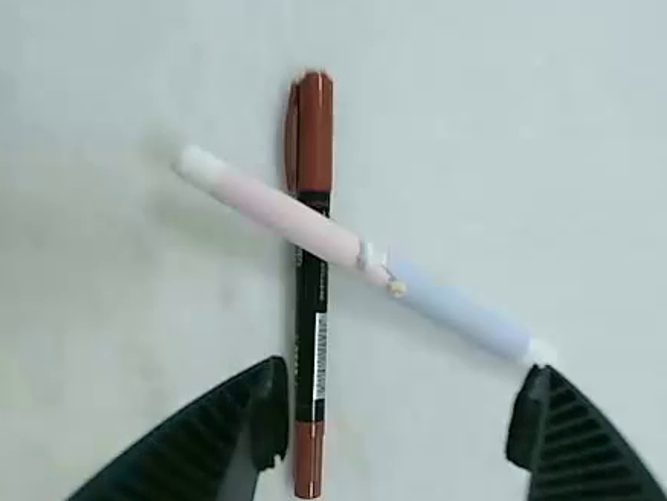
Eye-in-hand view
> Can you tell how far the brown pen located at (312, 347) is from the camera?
I'd estimate 9.1in.
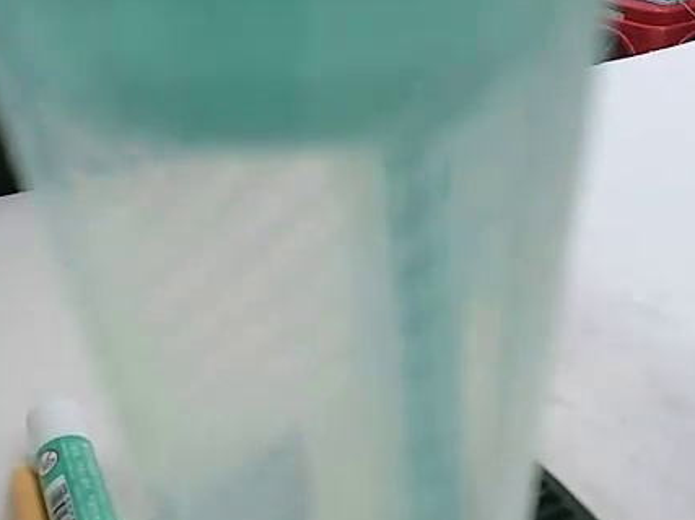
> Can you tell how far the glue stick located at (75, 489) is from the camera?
I'd estimate 8.5in.
